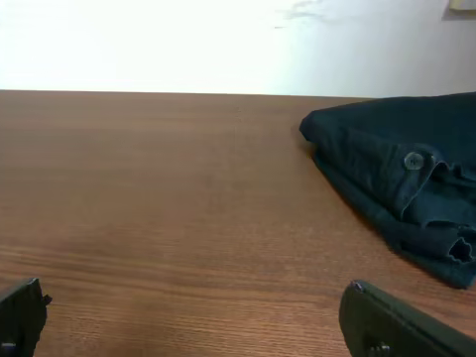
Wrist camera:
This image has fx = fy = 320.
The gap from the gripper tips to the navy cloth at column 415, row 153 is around 293 millimetres.
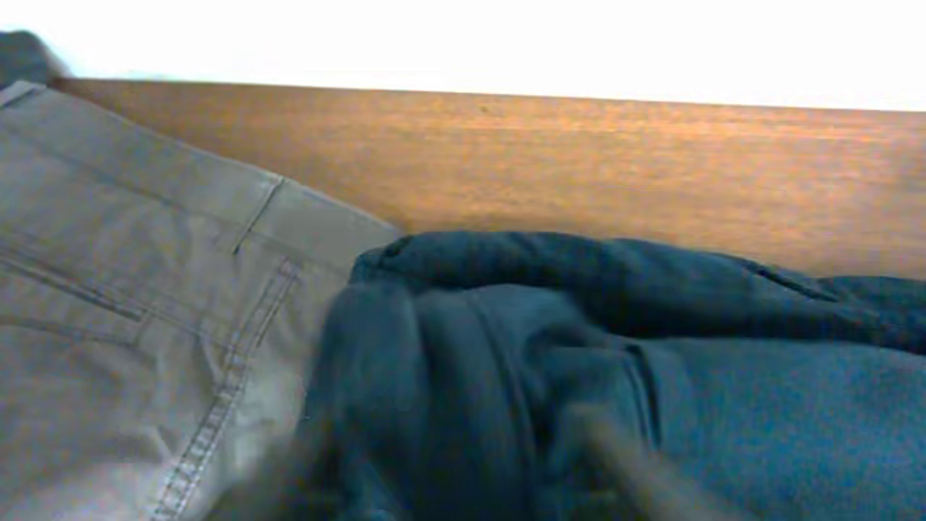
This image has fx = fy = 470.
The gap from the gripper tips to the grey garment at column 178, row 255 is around 202 millimetres.
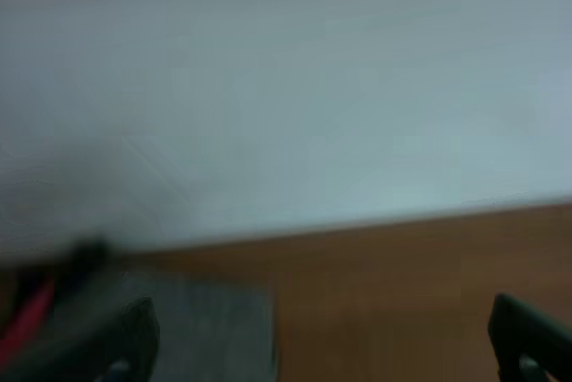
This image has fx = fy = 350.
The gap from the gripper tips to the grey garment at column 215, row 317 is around 391 millimetres.
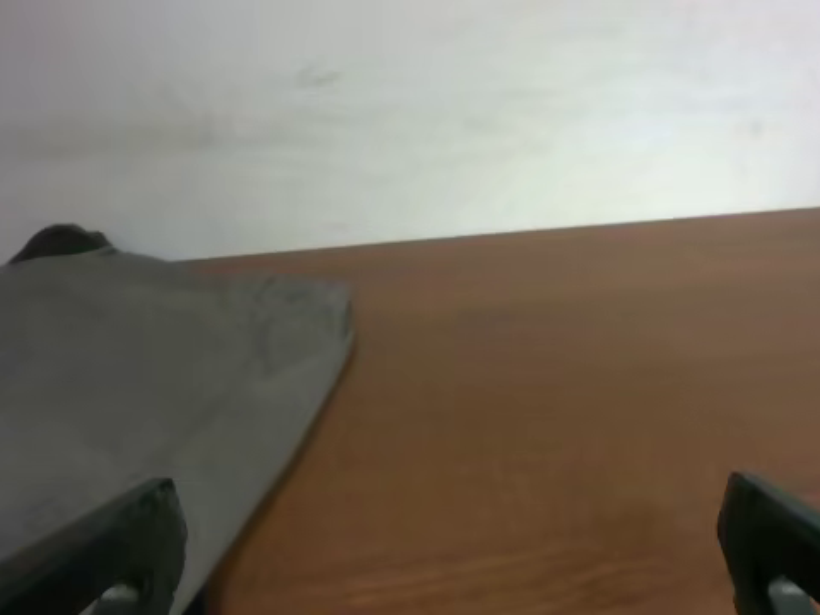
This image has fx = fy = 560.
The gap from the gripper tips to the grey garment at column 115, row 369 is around 330 millimetres.
